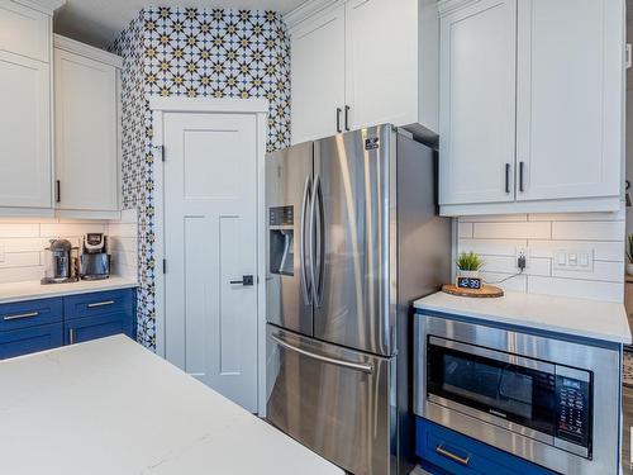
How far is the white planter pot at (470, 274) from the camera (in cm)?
205.1
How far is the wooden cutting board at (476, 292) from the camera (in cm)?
193.8
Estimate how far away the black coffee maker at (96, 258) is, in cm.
264.8
